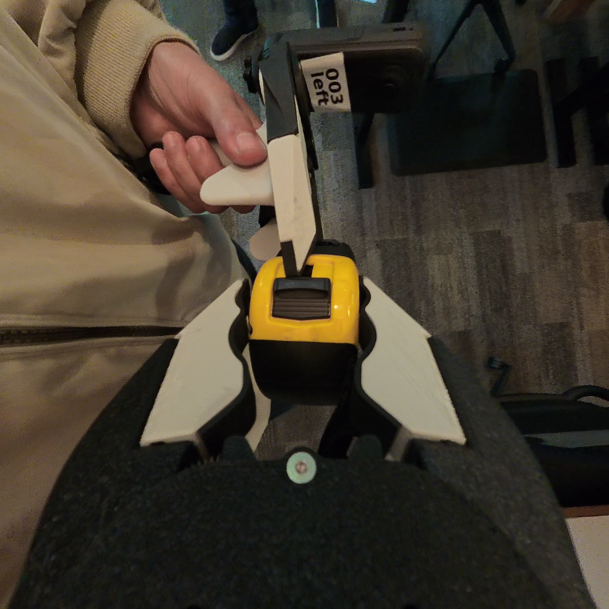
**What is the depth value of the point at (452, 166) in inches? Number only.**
53

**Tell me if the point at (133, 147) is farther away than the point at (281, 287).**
yes

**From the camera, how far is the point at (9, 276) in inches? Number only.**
5

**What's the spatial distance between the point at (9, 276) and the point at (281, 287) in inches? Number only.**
5

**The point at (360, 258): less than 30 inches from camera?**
no

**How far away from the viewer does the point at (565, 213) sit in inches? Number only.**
52

